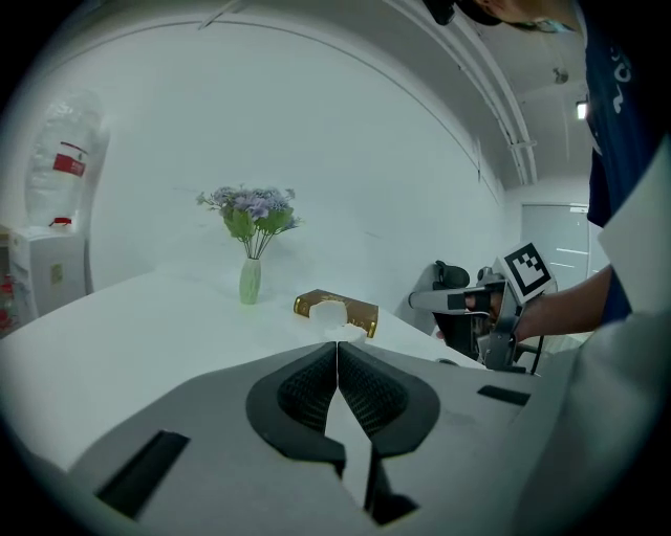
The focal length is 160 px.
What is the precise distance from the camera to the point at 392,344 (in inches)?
14.10

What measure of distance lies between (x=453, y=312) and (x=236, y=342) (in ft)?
1.133

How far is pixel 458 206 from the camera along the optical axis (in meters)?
1.058

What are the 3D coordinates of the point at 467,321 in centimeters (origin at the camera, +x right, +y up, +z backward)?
(18.3, -7.7, -17.9)

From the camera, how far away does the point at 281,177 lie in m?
0.541

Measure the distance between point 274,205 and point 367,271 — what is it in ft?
1.756

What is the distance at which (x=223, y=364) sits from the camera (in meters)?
0.183

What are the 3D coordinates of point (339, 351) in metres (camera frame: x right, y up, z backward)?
(0.002, -0.057, -0.100)

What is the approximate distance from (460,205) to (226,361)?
1.631 metres

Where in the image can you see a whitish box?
[329, 310]

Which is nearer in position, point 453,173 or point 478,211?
point 453,173

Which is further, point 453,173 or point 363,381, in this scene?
point 453,173

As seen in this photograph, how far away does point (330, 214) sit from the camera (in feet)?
2.115

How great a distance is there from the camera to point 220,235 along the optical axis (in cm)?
48.3

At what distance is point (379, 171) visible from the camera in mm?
709

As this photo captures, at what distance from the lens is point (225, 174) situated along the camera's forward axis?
0.457m

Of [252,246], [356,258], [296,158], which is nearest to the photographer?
[252,246]

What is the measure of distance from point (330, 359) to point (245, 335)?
10.24 inches
